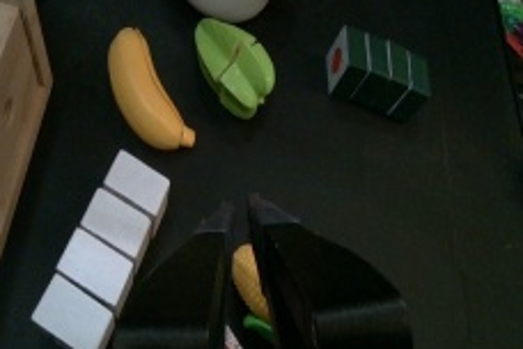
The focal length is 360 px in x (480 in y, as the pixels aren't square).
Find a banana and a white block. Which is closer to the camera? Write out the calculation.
Banana: at (141, 97), depth: about 26.4 cm
White block: at (65, 313), depth: about 19.4 cm
Compare the depths: 19.4 < 26.4
Closer: white block
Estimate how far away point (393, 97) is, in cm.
33.9
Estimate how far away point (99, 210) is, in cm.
21.8
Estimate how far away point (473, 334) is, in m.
0.302
